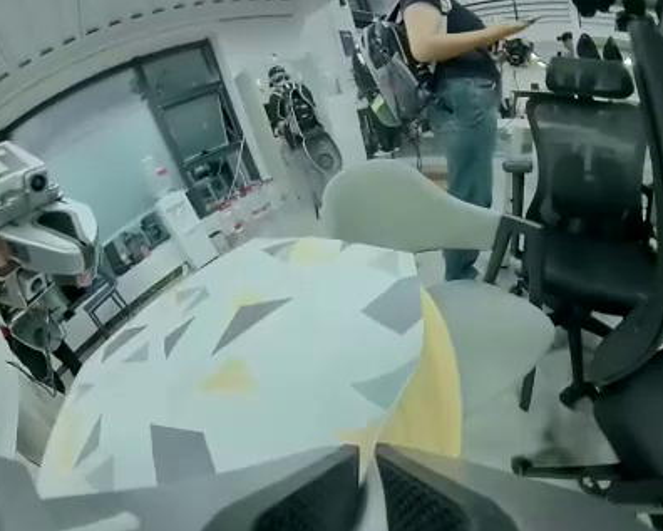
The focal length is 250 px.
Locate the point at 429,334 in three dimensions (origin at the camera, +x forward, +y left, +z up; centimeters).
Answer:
(19.3, -8.1, -5.5)

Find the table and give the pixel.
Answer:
(437, 369)

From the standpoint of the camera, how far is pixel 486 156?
0.858 meters

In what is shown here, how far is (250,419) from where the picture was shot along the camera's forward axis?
180mm

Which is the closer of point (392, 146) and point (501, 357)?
point (501, 357)

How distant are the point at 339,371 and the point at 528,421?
35.44 inches

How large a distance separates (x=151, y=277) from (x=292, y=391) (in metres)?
3.320

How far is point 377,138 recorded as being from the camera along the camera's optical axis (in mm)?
4043

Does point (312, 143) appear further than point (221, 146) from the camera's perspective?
No

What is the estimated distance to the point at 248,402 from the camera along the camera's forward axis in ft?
0.641

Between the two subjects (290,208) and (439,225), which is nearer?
(439,225)

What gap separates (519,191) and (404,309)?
0.735 m

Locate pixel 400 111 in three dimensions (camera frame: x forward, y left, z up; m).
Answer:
(0.899, -0.242, 0.590)

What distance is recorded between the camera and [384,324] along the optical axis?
21.8 centimetres

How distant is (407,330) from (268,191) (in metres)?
3.376

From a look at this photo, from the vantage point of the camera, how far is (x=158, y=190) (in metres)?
2.562

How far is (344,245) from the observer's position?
382 millimetres

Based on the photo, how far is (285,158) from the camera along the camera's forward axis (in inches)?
122.85
